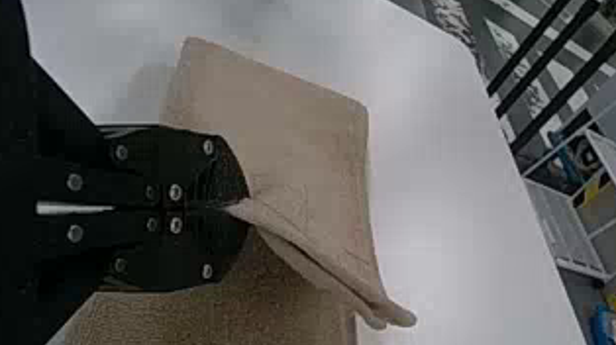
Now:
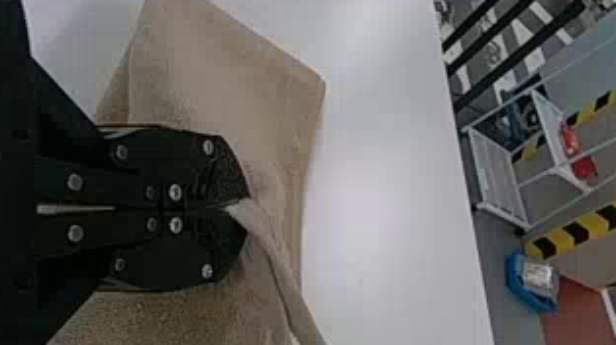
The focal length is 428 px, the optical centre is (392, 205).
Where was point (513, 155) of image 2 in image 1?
[574, 199]
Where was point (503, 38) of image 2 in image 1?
[541, 82]
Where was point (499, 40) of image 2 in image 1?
[537, 84]
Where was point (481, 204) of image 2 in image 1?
hidden
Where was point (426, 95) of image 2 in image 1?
[495, 184]
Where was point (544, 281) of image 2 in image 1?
out of view
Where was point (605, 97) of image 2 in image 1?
out of view
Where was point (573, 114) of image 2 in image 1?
out of view
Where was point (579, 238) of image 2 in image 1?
out of view
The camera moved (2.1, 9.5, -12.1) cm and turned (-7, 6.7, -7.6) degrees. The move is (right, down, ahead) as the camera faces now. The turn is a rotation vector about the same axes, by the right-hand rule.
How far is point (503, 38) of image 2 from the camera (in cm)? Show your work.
In image 1: (541, 82)
Lens distortion: small
With the camera's turn undone = (541, 82) rotated by (7, -6.7, 7.6) degrees = (510, 47)
Shift in y = 47 - 38 = 9 px, too small to triangulate
Estimated depth ≈ 401.2 cm
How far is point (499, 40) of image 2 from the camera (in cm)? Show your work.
In image 1: (537, 84)
Lens distortion: small
With the camera's turn undone = (537, 84) rotated by (7, -6.7, 7.6) degrees = (506, 48)
Shift in y = 48 - 40 = 8 px, too small to triangulate
Estimated depth ≈ 388.9 cm
